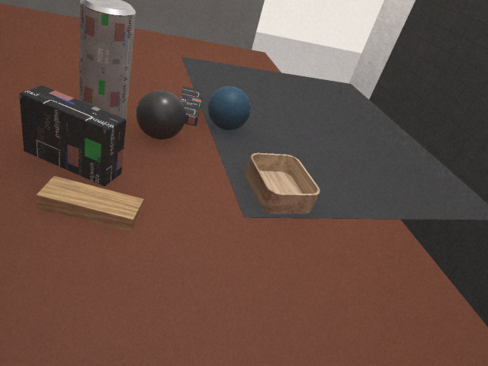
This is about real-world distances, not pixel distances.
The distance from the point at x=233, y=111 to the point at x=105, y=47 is 166 mm.
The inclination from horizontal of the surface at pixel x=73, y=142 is 90°.
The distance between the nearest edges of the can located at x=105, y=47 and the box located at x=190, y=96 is 61 mm.
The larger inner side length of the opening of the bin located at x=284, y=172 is 71 mm.
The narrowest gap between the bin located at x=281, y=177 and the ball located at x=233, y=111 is 74 mm.
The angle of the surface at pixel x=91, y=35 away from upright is 0°.
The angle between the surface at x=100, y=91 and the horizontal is 90°.
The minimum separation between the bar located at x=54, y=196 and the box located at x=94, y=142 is 20 mm.
